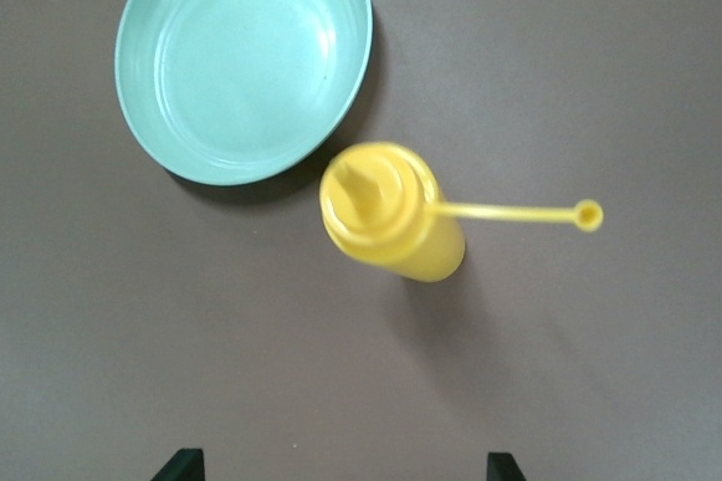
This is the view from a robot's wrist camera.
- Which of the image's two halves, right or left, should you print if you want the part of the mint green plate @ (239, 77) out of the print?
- Right
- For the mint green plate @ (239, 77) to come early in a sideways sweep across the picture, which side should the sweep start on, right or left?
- Left
